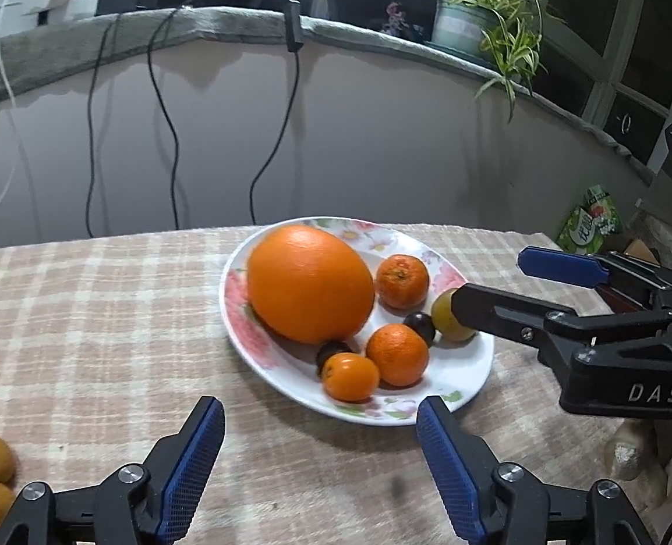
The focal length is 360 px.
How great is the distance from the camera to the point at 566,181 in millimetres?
671

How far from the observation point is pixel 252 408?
180mm

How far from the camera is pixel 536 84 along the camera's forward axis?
4.391 ft

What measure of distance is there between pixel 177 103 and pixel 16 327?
314mm

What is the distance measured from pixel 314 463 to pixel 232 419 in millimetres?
49

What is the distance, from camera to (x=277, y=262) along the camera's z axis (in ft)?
0.600

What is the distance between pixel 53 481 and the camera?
112mm

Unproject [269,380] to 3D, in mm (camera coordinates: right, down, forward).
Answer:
(-31, 49, 158)

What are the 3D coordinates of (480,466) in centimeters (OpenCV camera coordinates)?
(3.8, 4.8, 7.6)

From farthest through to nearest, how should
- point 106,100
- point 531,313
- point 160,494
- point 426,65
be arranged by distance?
point 426,65 → point 106,100 → point 531,313 → point 160,494

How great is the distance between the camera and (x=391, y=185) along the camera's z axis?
555 millimetres

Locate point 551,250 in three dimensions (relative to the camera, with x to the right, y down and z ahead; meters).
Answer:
(0.134, -0.016, 0.193)

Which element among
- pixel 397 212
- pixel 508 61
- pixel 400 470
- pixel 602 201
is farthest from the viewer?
pixel 602 201

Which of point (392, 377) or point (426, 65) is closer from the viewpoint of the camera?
point (392, 377)

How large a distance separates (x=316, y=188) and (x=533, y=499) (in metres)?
0.496

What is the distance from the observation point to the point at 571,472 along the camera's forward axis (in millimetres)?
175

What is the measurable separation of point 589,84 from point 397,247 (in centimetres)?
200.6

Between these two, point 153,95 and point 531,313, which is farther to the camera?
point 153,95

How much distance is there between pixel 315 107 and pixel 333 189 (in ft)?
0.439

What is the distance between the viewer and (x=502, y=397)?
221 mm

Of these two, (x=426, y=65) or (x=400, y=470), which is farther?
(x=426, y=65)

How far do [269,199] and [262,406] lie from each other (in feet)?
1.222

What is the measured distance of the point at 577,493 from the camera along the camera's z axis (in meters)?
0.063
